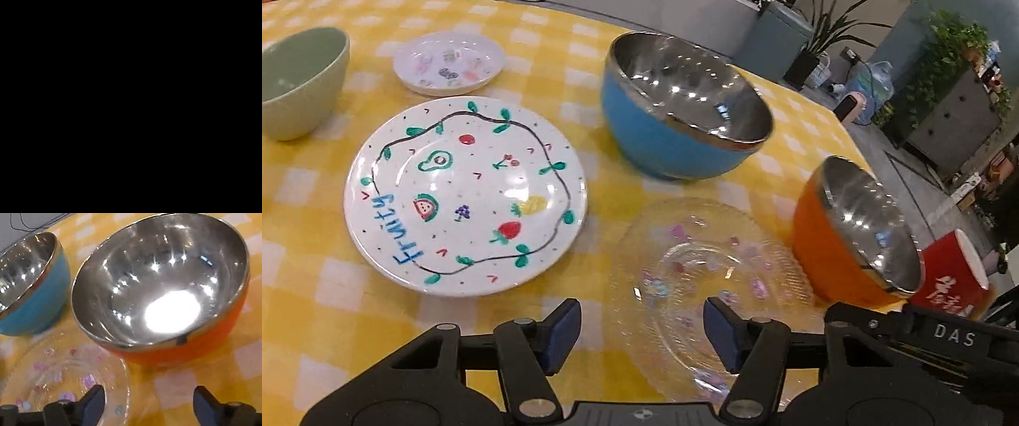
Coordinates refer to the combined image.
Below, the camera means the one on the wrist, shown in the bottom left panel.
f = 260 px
5 cm — is the surface at (x=164, y=355) closer than that to the camera? nope
what is distance of the surface at (x=65, y=259) to the camera
Answer in a sentence. The distance between the lens and the surface at (x=65, y=259) is 24.8 cm.
What distance separates the orange bowl located at (x=164, y=290) from the surface at (x=258, y=237)? Answer in a sentence. Between the orange bowl located at (x=164, y=290) and the surface at (x=258, y=237), the distance is 12.7 cm.
Find which of the surface at (x=218, y=355) and the surface at (x=11, y=401) lies farther from the camera. Answer in a sentence. Given the surface at (x=218, y=355) and the surface at (x=11, y=401), the farther one from the lens is the surface at (x=11, y=401).
How far back from the lens is the orange bowl located at (x=164, y=290)? Answer in a sentence. Along the camera's viewing axis, the orange bowl located at (x=164, y=290) is 19.4 cm out.
Distance between the surface at (x=164, y=355) and the surface at (x=218, y=355) please
Answer in a sentence. The Euclidean distance from the surface at (x=164, y=355) to the surface at (x=218, y=355) measures 6.3 cm.
please estimate depth for the surface at (x=258, y=237)
Answer in a sentence. In this image, the depth of the surface at (x=258, y=237) is roughly 23.1 cm.
